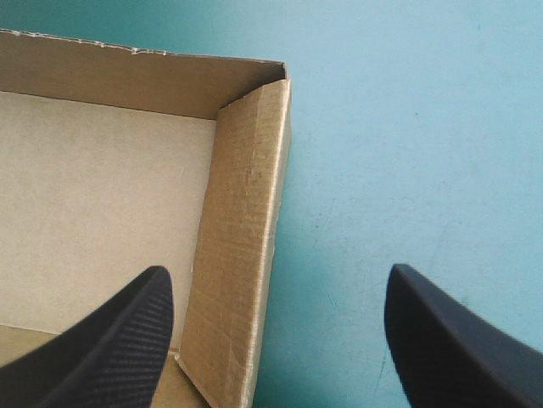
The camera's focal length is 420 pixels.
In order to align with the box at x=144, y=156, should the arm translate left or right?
Left
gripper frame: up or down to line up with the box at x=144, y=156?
Down
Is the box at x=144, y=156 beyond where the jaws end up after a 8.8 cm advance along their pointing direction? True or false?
True
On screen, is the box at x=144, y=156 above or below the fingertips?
Above
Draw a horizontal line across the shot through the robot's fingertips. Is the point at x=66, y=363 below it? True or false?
True
